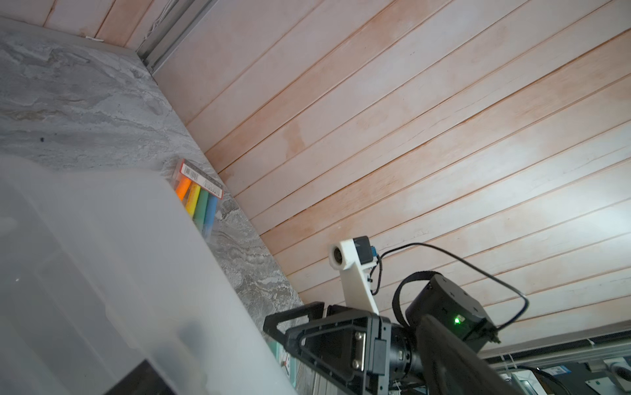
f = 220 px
Give me the depth of pixel (388, 262). [mm] A rough figure will do.
575 mm

what depth is pixel (309, 329) at
[mm] A rough figure will do.
202 mm

How far do you reckon pixel (309, 329) is from pixel (276, 115) in mm? A rough figure will do.
420 mm

Which would the camera see as farther away: pixel (116, 97) or pixel (283, 304)?
Pixel (283, 304)

Out of pixel (499, 76) and pixel (162, 53), which is closer in?
Pixel (499, 76)

How far from the camera would you say pixel (276, 115) is in mm? A rough figure will do.
495 mm

